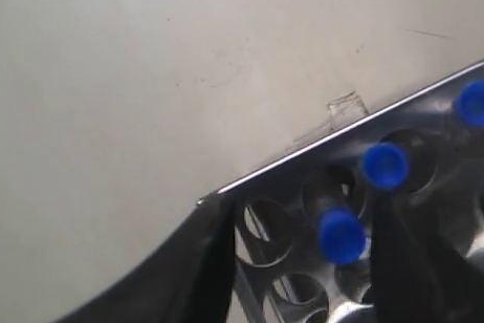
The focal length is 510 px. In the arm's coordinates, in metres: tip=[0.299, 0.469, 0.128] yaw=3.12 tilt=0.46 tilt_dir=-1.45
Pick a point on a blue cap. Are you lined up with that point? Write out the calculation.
Blue cap: pixel (480, 102)
Where the gripper would land: (312, 206)
Offset right in the picture ≈ 0.045 m
Offset up in the picture ≈ 0.032 m
Picture right, in the arm's axes = (cos(yaw), sin(yaw)) = (cos(3.12), sin(3.12)) = (-1.000, 0.022)
Picture up, in the arm's axes = (-sin(yaw), cos(yaw)) = (-0.022, -1.000)
Move = offset right * picture right + offset up * picture up = 0.045 * (-1.000, 0.022) + 0.032 * (-0.022, -1.000) = (-0.046, -0.031) m
Target = tip + move = (0.299, 0.469) + (-0.046, -0.031) = (0.253, 0.438) m
Distance to move = sqrt((-0.046)^2 + (-0.031)^2) = 0.055 m
Lined up (within 0.02 m)? 0.055 >= 0.02, so no
